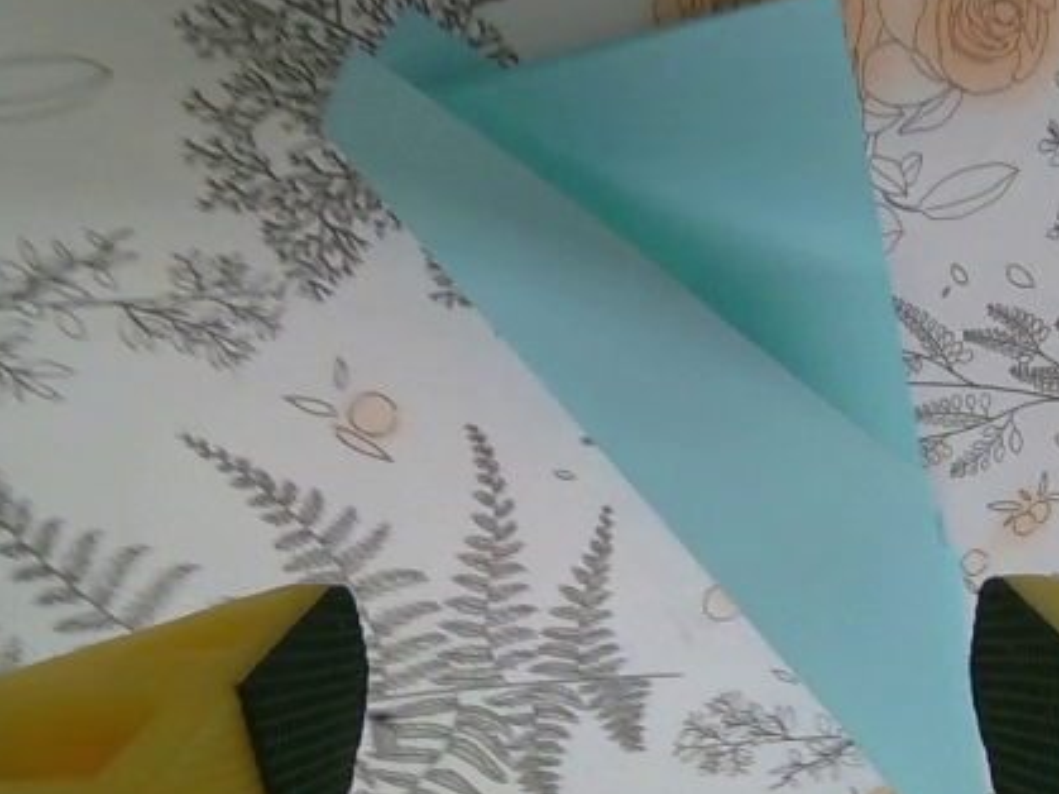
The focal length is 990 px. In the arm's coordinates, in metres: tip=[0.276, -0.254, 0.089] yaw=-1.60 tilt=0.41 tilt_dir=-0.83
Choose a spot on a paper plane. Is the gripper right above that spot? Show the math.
Paper plane: pixel (691, 388)
Where the gripper would land: (530, 399)
Error right in the image: about 0.025 m
Error up in the image: about 0.002 m
Image right, in the arm's axes = (cos(yaw), sin(yaw)) = (cos(-1.60), sin(-1.60)) = (-0.029, -1.000)
Image up, in the arm's axes = (-sin(yaw), cos(yaw)) = (1.000, -0.029)
Move = error right * image right + error up * image up = 0.025 * (-0.029, -1.000) + 0.002 * (1.000, -0.029) = (0.001, -0.025) m
Target = tip + move = (0.276, -0.254) + (0.001, -0.025) = (0.277, -0.279) m
Distance to move = sqrt(0.001^2 + (-0.025)^2) = 0.025 m
Lined up (within 0.02 m)? 0.025 >= 0.02, so no
